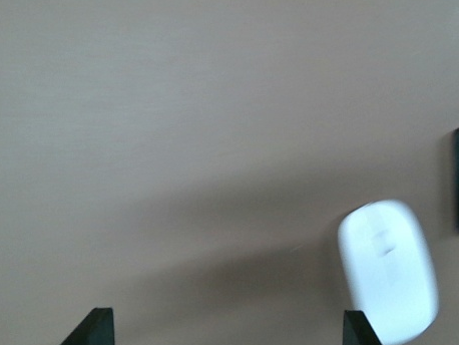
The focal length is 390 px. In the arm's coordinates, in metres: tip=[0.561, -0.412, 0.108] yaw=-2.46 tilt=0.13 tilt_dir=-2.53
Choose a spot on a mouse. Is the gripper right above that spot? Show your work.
Mouse: pixel (387, 265)
Spot straight below the gripper: (218, 243)
Offset right in the image ≈ 0.105 m
Offset up in the image ≈ -0.008 m
Image right, in the arm's axes = (cos(yaw), sin(yaw)) = (cos(-2.46), sin(-2.46)) = (-0.777, -0.630)
Image up, in the arm's axes = (-sin(yaw), cos(yaw)) = (0.630, -0.777)
Move = offset right × image right + offset up × image up = 0.105 × (-0.777, -0.630) + (-0.008) × (0.630, -0.777) = (-0.087, -0.060) m
Goal = tip + move = (0.561, -0.412) + (-0.087, -0.060) = (0.474, -0.472) m
Length of the move = √((-0.087)² + (-0.060)²) = 0.106 m
Lined up (within 0.02 m)? 0.106 ≥ 0.02, so no
